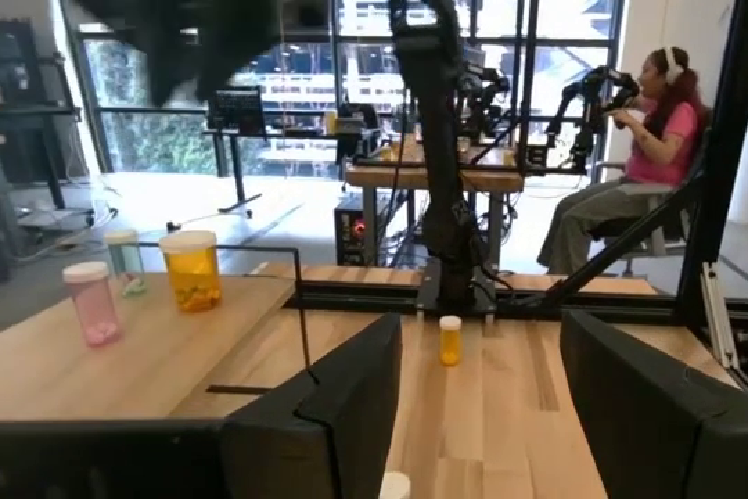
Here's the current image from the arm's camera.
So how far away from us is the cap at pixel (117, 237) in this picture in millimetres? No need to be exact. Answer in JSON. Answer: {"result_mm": 408}
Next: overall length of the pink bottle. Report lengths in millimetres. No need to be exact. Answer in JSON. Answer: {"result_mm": 65}
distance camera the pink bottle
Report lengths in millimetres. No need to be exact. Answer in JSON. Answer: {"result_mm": 327}
